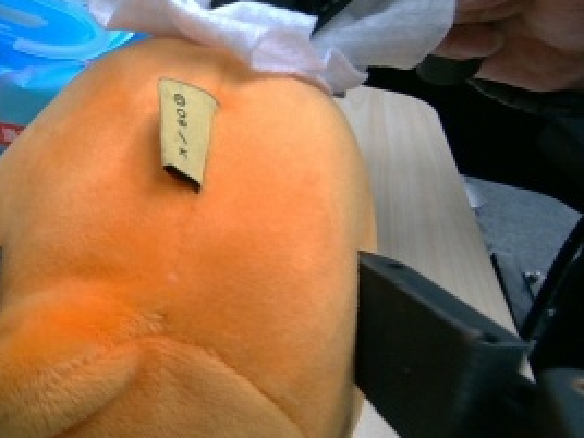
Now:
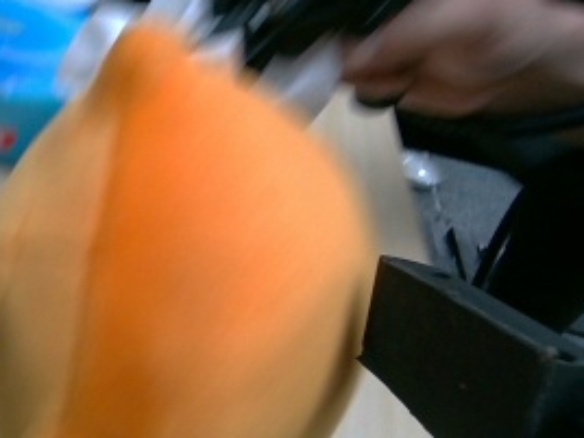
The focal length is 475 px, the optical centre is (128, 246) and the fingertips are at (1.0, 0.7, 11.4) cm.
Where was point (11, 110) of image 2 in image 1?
[25, 102]
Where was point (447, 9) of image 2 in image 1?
out of view
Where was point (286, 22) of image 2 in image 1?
out of view
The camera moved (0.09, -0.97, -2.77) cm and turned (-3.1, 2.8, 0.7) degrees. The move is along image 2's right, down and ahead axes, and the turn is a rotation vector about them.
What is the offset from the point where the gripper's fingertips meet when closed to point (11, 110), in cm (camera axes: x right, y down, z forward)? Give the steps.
Same point in image 1: (25, 102)
Lens distortion: small
Without the rotation = (25, 102) rotated by (3.1, -2.8, -0.7) degrees = (-4, 73)
Shift in y = 73 - 110 = -37 px
Pixels from centre = 73 - 246 = -173 px
Depth = (focal length × move down - pixels from centre × move ahead) / shift = (475 × (-0.97) - (-173) × (-2.77)) / (-37) = (-460.75 - 479.21) / (-37) = -939.96 / (-37) = 25.4 cm
Right of the camera = (x - centre x) × depth / focal length = (11 - 128) × 25.4 / 475 = -6.3 cm
Down from the camera = (y - centre y) × depth / focal length = (110 - 246) × 25.4 / 475 = -7.3 cm
From the fingertips = (right, down, depth) - fingertips = (-6.3, -7.3, 25.4) - (1.0, 0.7, 11.4) = (-7.3, -8.0, 14.0) cm
If I closed now, would that point be between the fingertips? no
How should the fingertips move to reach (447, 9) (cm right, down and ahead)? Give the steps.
Same point in image 1: out of view, so can't triangulate
Estimated depth ≈ 17.2 cm
Right of the camera ≈ 11.7 cm
Down from the camera ≈ -8.7 cm
From the fingertips = (right, down, depth) - fingertips = (11.7, -8.7, 17.2) - (1.0, 0.7, 11.4) = (10.7, -9.4, 5.8) cm
If I closed now, would that point be between the fingertips? no
